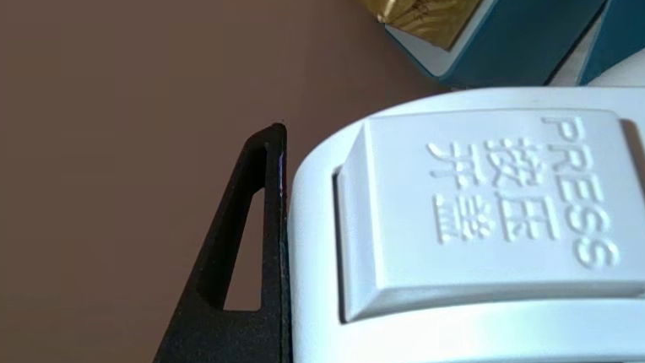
**Which is closer to where the photo was taken from, the point at [463, 5] or the point at [295, 81]?**
the point at [463, 5]

**Which is closer to where the photo was taken from, the point at [40, 63] or the point at [116, 227]?**
the point at [40, 63]

**Which is closer to where the photo was taken from, the point at [383, 3] or the point at [78, 224]?**
the point at [383, 3]

